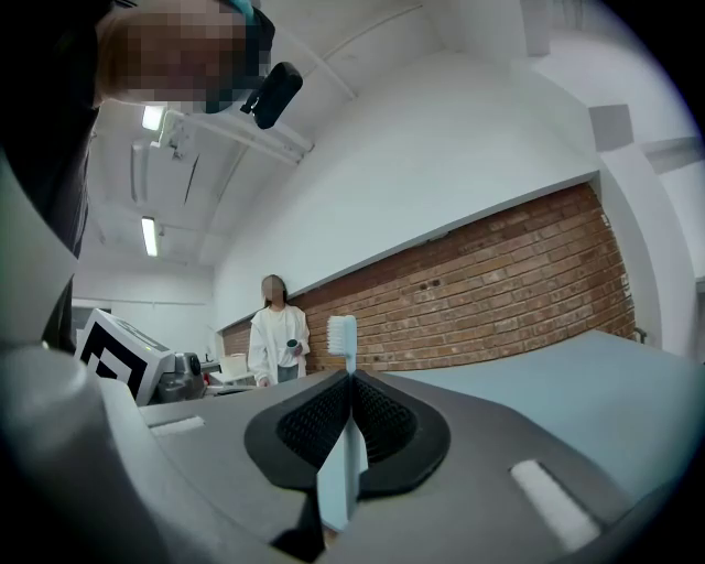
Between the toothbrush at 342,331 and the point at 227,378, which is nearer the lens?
the toothbrush at 342,331
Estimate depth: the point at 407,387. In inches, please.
3.2 in
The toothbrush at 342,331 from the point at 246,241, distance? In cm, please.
253.3 cm
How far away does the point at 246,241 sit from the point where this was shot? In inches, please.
81.4 in
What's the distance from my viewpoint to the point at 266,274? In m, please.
1.592 m
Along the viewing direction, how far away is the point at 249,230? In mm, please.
2026 mm
